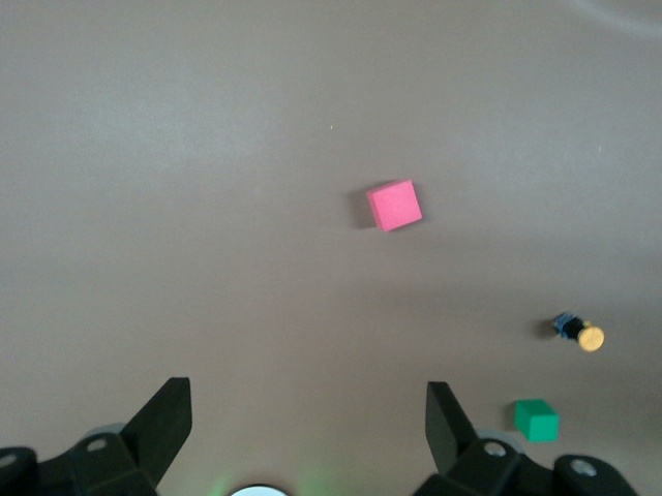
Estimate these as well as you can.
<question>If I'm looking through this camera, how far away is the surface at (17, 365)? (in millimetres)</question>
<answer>That's 656 millimetres.</answer>
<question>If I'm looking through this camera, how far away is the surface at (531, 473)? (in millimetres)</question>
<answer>That's 102 millimetres.</answer>
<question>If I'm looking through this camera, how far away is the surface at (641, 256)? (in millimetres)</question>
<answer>That's 680 millimetres.</answer>
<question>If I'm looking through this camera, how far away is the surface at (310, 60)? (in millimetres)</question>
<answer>That's 594 millimetres.</answer>
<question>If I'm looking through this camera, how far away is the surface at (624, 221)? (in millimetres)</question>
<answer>That's 667 millimetres.</answer>
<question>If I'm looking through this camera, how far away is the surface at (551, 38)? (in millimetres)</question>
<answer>That's 607 millimetres.</answer>
